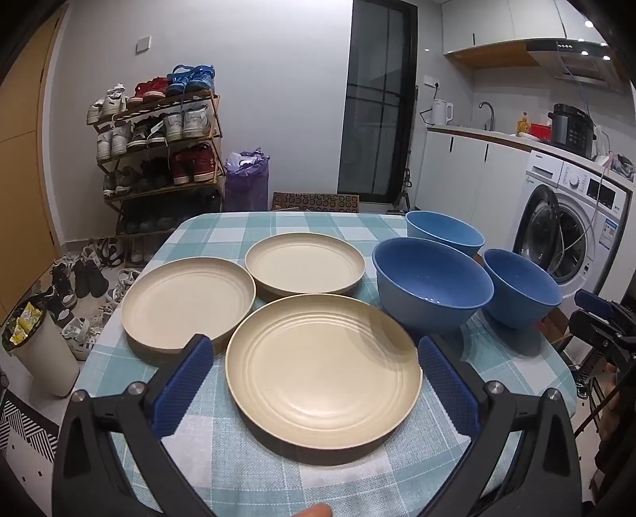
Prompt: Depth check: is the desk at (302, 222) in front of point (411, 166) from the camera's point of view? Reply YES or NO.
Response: YES

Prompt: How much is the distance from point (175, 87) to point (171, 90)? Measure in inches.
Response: 0.9

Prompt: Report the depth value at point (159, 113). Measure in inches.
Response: 34.9

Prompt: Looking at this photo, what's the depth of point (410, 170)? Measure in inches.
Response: 77.7

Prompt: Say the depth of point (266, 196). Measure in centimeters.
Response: 118.4

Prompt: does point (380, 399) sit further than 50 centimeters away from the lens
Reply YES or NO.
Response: NO

